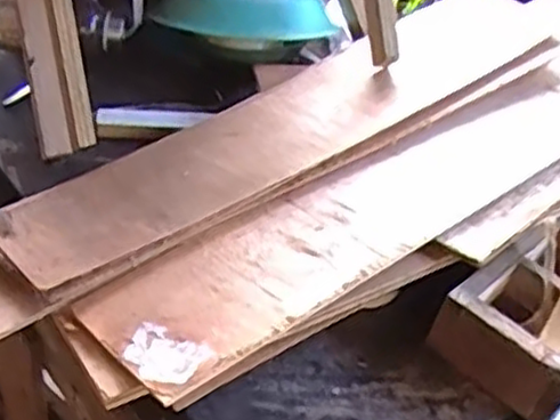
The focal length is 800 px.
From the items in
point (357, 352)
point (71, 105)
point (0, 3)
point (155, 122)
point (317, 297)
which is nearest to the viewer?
point (317, 297)

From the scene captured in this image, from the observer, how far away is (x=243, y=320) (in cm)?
58.0

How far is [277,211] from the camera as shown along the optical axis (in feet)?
2.264

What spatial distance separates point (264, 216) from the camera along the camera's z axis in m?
0.683

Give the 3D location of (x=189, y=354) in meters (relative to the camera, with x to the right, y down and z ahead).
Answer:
(-0.063, 0.101, 0.551)

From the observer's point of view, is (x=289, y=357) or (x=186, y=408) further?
(x=289, y=357)

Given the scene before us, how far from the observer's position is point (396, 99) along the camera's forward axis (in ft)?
2.677

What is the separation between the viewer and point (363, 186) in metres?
0.727

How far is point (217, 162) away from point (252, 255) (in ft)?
0.370

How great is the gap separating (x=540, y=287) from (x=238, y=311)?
0.257 meters

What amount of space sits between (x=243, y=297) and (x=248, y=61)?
36.3 cm

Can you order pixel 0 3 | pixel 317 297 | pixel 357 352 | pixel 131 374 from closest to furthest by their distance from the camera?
pixel 131 374, pixel 317 297, pixel 357 352, pixel 0 3

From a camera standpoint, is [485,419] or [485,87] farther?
[485,87]

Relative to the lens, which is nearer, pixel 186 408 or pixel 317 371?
pixel 186 408

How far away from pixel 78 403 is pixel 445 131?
1.399 feet

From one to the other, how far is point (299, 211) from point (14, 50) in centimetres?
44.5

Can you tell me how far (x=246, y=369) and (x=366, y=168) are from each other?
0.244m

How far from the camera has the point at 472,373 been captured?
24.89 inches

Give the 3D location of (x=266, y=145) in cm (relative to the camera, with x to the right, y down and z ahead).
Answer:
(-1.3, -5.9, 74.2)

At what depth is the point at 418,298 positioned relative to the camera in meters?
0.710

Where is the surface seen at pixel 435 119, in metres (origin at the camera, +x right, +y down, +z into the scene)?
(0.147, -0.086, 0.799)

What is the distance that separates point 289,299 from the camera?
1.934ft

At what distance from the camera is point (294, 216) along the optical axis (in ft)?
2.256
